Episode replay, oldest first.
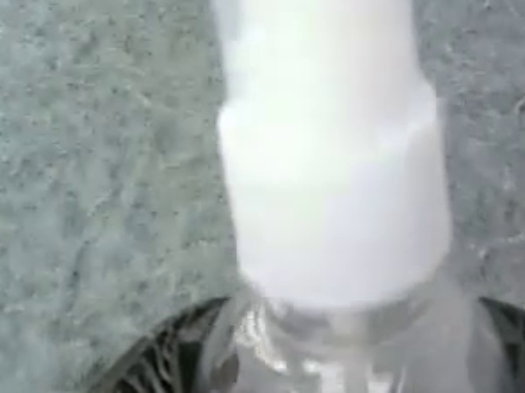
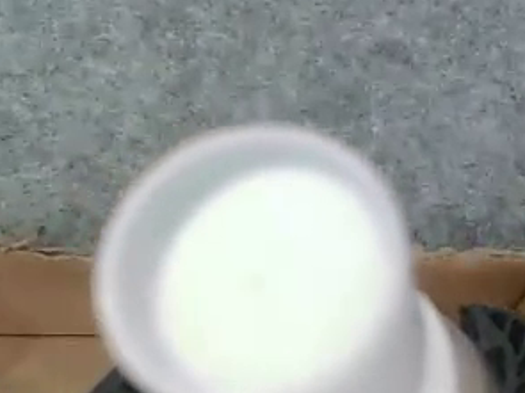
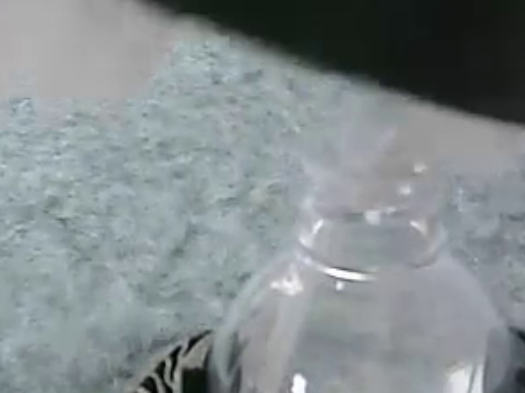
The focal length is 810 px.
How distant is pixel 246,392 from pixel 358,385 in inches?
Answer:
0.8
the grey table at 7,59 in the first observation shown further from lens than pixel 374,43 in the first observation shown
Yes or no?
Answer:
yes
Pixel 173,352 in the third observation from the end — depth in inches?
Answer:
4.5
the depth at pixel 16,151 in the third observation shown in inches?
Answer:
12.9
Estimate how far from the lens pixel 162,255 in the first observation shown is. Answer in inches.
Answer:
13.8
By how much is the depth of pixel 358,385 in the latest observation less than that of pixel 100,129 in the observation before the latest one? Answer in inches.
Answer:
8.0
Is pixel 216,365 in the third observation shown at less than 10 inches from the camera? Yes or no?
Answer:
yes
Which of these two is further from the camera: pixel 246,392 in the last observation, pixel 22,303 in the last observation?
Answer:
pixel 22,303 in the last observation
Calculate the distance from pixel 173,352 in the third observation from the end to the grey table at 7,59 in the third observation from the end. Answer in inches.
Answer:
12.8
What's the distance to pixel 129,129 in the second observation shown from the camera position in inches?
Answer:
13.0
